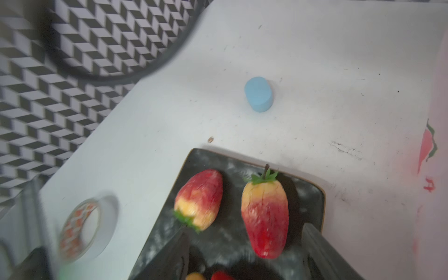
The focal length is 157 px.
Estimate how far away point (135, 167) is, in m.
0.30
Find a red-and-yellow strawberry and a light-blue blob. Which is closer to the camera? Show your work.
Red-and-yellow strawberry: pixel (265, 212), depth ≈ 15.2 cm
Light-blue blob: pixel (258, 95), depth ≈ 25.0 cm
Comparison: 15.2 < 25.0
Closer: red-and-yellow strawberry
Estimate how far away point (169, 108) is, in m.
0.34
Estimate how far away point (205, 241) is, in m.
0.20
